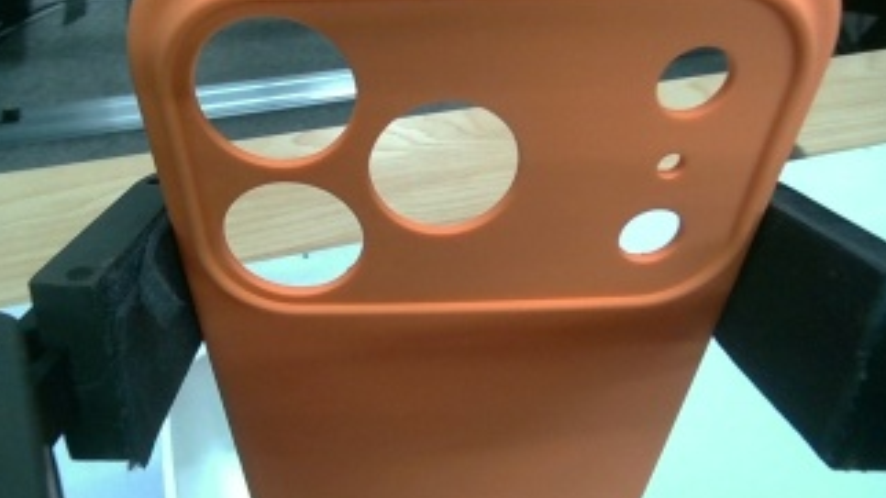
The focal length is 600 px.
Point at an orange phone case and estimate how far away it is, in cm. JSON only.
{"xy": [466, 408], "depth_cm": 9.3}
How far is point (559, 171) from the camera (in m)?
0.072
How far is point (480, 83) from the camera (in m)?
0.066
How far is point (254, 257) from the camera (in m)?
0.347
